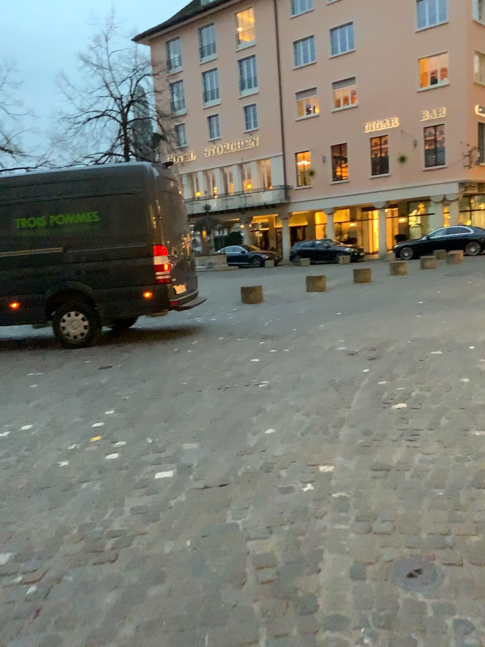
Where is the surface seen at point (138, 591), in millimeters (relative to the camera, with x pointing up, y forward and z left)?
(-1096, 2135, 408)

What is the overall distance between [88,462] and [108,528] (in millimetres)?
955

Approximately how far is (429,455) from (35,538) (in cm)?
223

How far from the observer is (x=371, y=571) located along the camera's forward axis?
2131 mm

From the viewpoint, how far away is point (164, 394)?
500cm

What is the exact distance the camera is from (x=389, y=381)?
4.81 metres

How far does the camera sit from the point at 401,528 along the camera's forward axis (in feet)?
7.94

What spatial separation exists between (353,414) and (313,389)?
0.76 metres

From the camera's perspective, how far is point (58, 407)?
4859 millimetres

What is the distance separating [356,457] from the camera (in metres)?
3.26

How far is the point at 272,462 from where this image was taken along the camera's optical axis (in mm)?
3287

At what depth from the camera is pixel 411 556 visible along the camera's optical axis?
86.8 inches

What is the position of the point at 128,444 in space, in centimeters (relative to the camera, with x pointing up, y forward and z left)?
(-91, 380, 80)

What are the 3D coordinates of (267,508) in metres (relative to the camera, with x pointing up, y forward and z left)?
(-0.97, 2.72, -0.13)

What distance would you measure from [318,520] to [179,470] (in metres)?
1.06

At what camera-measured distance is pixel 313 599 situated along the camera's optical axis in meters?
1.99

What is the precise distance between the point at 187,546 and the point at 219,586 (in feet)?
1.18
